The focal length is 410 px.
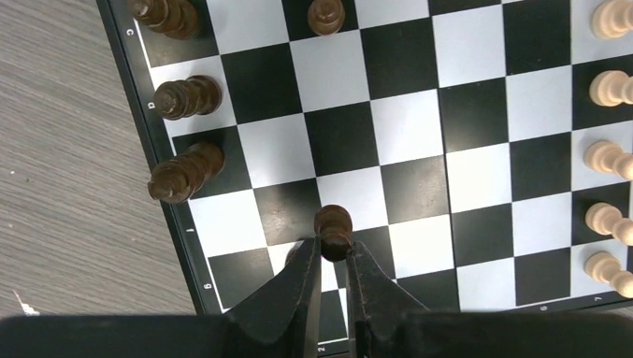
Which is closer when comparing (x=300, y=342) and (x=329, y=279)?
(x=300, y=342)

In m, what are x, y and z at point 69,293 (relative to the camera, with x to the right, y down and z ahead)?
(-0.140, 0.066, 0.234)

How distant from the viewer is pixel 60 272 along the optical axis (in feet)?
0.76

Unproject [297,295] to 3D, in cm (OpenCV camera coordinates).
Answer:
(-0.4, 2.6, 9.0)

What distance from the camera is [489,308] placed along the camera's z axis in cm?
21.7

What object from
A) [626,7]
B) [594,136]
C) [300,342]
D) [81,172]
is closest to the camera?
[300,342]

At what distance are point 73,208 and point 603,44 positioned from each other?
10.90 inches

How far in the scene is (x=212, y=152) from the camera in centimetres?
18.6

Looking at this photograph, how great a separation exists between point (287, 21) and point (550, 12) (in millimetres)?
118

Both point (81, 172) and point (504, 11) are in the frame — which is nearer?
point (504, 11)

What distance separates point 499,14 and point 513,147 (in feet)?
0.20

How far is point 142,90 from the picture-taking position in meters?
0.19

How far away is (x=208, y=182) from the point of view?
200mm

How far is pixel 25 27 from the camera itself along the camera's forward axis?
199 millimetres

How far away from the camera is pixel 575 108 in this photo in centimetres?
18.9

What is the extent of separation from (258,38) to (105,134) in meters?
0.10

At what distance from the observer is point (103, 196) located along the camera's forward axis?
220 millimetres

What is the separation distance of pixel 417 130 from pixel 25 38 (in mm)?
190

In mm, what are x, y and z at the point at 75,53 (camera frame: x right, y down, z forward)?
(-115, -60, 202)

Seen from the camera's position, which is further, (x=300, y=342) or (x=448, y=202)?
(x=448, y=202)

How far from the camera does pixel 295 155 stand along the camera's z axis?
196 millimetres

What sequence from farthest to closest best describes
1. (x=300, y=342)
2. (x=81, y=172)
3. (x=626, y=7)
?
(x=81, y=172) → (x=626, y=7) → (x=300, y=342)

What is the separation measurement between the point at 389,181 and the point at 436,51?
0.209 ft
